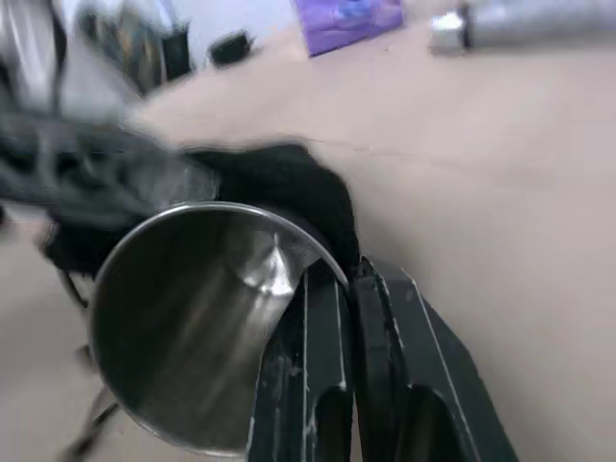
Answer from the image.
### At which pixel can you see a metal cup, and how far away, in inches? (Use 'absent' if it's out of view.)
(207, 327), 4.7 inches

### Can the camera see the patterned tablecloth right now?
no

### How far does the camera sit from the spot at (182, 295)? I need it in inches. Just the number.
4.6

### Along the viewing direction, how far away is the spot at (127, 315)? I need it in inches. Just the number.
3.6

